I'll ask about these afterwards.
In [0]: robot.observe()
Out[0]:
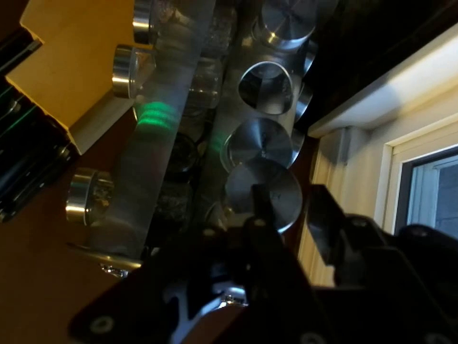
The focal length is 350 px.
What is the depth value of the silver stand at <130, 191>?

Approx. 24.7 cm

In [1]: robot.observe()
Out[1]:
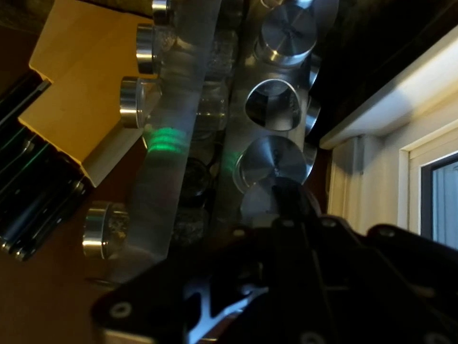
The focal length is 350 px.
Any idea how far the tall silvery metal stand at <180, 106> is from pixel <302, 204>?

Approx. 16.5 cm

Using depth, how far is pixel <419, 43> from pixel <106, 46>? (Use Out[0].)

Approx. 35.8 cm

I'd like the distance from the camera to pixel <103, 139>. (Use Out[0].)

Approx. 49.7 cm

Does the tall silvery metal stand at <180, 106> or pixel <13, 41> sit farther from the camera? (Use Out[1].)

Pixel <13, 41>

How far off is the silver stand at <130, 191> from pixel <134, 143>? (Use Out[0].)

Approx. 3.8 cm

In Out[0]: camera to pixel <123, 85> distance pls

Approx. 28.8 cm

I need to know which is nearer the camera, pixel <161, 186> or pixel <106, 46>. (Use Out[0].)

Pixel <161, 186>

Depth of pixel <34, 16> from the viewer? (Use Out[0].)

Approx. 40.4 cm

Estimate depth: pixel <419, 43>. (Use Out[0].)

Approx. 39.2 cm

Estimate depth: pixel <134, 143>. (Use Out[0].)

Approx. 26.2 cm

